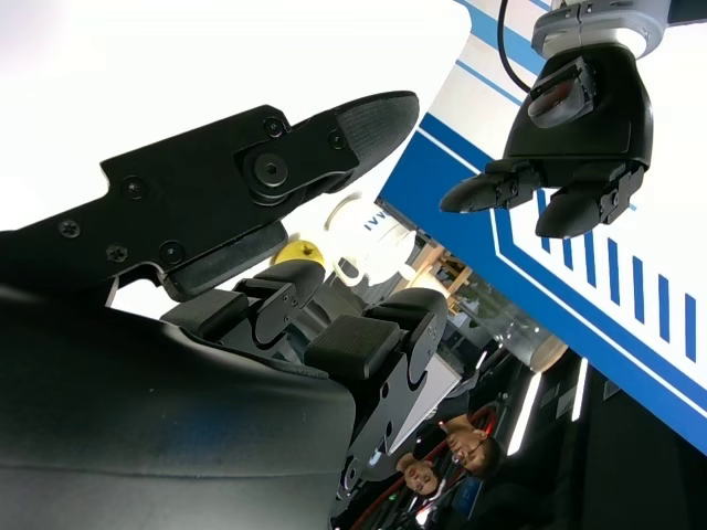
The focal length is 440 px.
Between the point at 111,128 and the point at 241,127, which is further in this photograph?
the point at 111,128

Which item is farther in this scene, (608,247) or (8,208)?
(608,247)

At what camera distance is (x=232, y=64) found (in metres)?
0.284

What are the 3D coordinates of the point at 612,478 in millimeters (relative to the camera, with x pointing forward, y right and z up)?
(2833, 1684, -1386)

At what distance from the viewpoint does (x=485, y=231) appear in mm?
1171

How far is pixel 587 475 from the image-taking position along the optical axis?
303.2cm

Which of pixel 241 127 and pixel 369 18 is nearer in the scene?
pixel 241 127

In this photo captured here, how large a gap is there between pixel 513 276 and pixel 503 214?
166 millimetres

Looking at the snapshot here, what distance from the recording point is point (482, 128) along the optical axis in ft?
3.618

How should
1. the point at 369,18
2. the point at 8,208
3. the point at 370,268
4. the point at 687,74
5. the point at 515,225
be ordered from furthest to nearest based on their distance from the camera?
the point at 515,225, the point at 687,74, the point at 370,268, the point at 369,18, the point at 8,208

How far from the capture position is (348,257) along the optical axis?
581 mm

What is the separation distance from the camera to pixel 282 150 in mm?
82

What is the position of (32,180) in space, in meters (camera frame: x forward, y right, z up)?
(0.225, -0.170, 0.046)

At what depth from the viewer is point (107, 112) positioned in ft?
0.768

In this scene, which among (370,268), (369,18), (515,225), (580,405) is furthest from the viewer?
(580,405)

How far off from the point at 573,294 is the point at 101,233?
3.799 feet

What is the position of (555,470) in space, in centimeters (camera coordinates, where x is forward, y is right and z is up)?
(332.9, 153.0, -156.5)

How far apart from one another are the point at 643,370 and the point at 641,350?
4.9 centimetres

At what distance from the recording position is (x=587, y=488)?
9.598 ft

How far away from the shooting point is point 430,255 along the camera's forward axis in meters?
1.489

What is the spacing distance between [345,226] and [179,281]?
51.4cm

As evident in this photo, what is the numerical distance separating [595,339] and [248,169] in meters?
1.168

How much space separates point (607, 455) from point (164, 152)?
3727 mm
